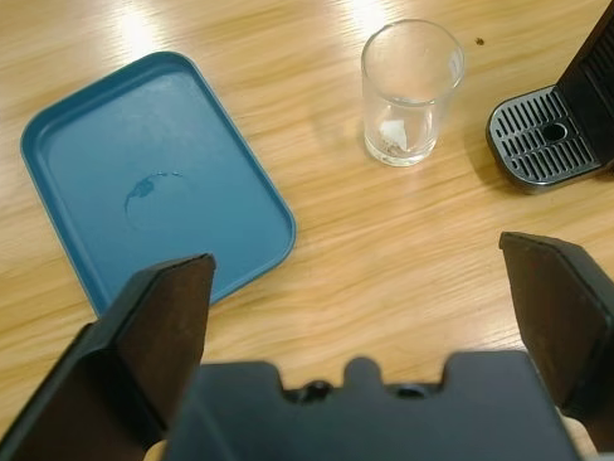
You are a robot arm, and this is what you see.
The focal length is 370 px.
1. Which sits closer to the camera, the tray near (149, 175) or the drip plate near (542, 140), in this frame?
The nearer one is the drip plate.
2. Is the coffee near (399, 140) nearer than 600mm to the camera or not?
Yes
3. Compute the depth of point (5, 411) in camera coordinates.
Around 29.5cm.
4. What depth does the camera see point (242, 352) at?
Approximately 29.2cm.
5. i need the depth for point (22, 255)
Roughly 34.2cm.
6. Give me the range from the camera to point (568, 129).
I'd say 30.1cm.
